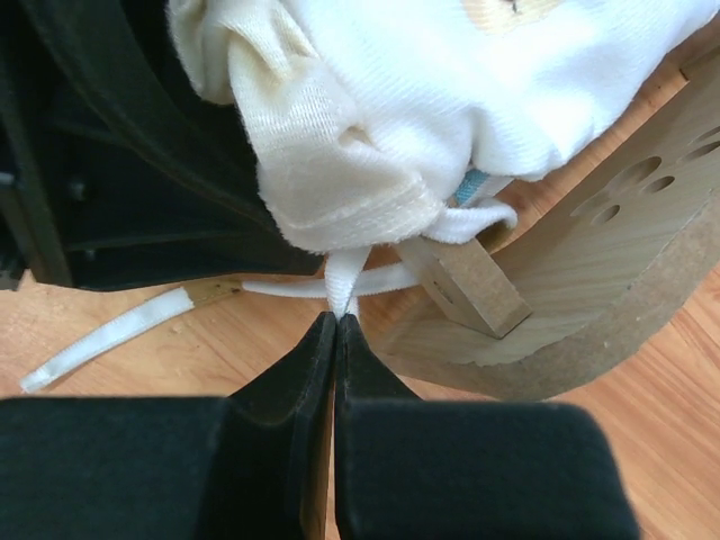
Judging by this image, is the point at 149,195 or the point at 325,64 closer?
the point at 325,64

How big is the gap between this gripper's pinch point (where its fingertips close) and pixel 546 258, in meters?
0.077

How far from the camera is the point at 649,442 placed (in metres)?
0.269

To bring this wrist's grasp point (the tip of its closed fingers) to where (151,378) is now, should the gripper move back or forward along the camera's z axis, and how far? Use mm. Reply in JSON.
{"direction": "forward", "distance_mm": 56}

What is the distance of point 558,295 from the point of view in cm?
12.1

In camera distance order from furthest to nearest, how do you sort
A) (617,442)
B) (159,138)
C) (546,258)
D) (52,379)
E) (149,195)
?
(617,442) → (52,379) → (546,258) → (149,195) → (159,138)

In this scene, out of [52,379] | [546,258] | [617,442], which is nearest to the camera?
[546,258]

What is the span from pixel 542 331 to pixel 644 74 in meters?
0.076

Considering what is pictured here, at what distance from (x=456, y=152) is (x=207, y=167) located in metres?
0.059

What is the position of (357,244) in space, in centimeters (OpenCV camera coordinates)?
(0.0, -0.5, 10.2)

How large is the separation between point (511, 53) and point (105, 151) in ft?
0.327

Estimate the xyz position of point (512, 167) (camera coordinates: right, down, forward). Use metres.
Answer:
(0.039, -0.025, 0.110)

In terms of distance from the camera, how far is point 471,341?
13.6 cm

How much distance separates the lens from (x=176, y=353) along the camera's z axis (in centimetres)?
21.0

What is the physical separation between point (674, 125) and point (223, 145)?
0.193 meters

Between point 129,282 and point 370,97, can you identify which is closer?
point 370,97

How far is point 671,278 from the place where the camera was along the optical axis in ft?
0.327

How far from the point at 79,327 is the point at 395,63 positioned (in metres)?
0.188

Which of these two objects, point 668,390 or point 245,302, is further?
point 668,390

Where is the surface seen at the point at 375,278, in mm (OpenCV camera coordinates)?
(7, 4, 159)

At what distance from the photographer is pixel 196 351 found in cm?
21.2

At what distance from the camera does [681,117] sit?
7.63 inches

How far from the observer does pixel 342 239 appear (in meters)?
0.101

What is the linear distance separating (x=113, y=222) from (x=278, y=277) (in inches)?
4.04

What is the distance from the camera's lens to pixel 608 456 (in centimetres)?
3.2

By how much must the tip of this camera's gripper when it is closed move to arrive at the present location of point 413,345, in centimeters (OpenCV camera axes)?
(2.9, 1.2, 2.3)

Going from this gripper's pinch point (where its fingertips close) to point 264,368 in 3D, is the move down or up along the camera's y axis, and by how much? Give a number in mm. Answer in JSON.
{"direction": "down", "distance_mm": 31}
